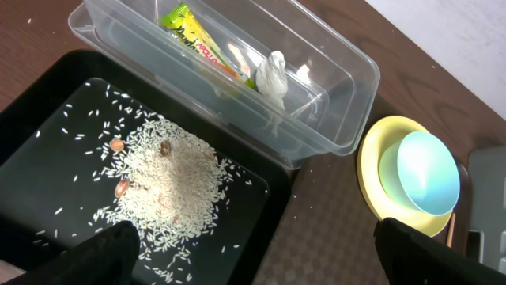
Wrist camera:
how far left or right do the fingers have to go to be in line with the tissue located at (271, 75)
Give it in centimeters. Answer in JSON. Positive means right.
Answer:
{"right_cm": 2}
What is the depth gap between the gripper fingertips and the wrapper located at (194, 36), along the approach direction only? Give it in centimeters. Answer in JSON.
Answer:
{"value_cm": 29}
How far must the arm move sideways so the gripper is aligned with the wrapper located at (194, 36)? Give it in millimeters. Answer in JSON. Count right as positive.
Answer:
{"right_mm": -81}
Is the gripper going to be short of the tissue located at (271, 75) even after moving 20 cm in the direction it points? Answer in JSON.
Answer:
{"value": true}
